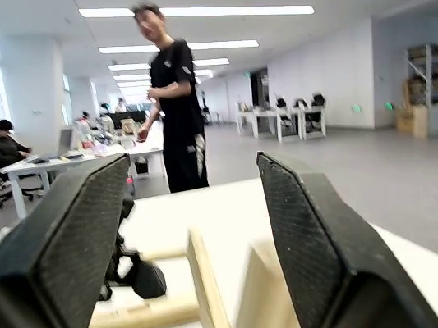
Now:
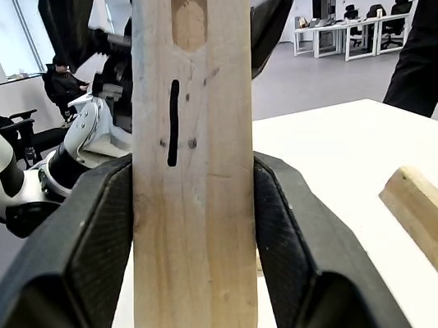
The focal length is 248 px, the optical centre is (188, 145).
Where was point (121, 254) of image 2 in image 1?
on the gripper
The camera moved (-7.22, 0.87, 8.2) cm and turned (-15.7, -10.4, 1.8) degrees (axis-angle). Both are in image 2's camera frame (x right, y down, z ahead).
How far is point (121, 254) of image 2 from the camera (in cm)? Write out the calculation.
Same point in image 1: it moves with the camera, so can't triangulate
Depth ~ 7.8 cm
